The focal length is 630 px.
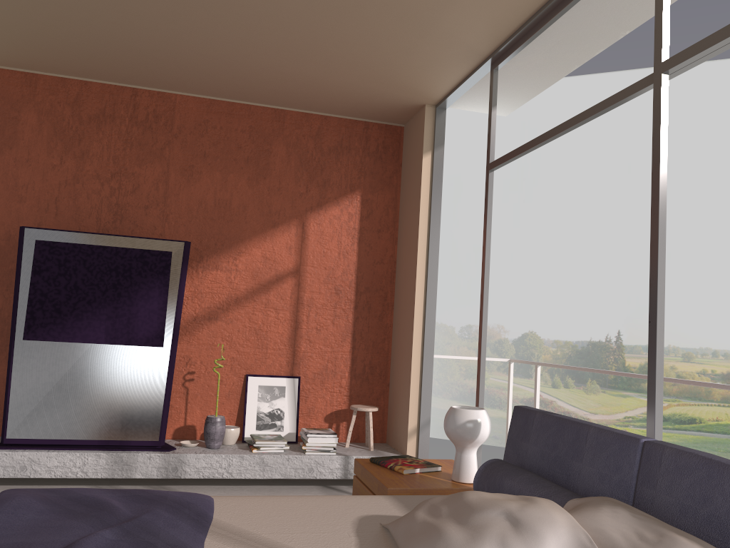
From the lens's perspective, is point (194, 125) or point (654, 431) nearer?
point (654, 431)

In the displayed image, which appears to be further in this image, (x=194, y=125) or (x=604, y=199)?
(x=604, y=199)

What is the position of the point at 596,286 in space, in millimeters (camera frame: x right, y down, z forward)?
(7532, 406, 20583)

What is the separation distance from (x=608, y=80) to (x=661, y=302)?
20.9m

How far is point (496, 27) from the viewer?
3916 millimetres

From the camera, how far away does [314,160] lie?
5.61 m

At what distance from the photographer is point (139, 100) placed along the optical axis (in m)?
5.28

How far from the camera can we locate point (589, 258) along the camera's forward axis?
2077 cm

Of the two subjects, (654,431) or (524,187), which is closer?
(654,431)

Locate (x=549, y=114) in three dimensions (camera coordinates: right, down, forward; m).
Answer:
(6.39, -5.51, 21.85)

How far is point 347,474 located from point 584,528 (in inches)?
135

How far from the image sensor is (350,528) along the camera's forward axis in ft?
7.04

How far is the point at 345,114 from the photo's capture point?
5660 mm

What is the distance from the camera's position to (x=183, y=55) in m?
4.61

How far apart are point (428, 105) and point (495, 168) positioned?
1.34 m

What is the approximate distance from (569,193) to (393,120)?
17.0 metres

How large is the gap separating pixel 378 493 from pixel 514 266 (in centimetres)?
1962

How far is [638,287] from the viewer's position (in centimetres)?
2005

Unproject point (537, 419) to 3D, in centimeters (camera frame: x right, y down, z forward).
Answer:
(70, 59, 255)

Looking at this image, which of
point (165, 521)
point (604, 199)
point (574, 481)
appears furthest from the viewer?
point (604, 199)

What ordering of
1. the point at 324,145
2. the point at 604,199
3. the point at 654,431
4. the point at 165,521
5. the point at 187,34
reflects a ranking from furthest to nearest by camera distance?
the point at 604,199, the point at 324,145, the point at 187,34, the point at 654,431, the point at 165,521

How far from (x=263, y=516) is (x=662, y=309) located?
174 centimetres

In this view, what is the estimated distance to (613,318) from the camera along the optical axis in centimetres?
2026
